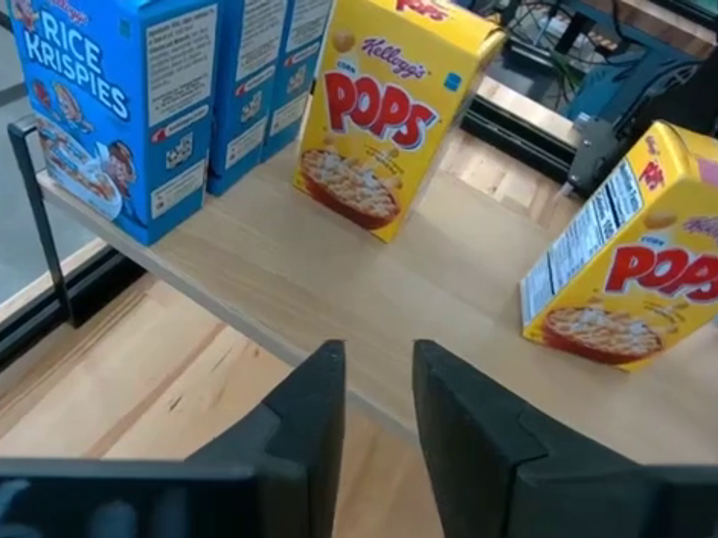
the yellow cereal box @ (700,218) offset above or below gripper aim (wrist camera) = Up 0.8 cm.
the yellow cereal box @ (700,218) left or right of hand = Right.
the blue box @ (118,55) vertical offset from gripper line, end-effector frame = Up 7.1 cm.
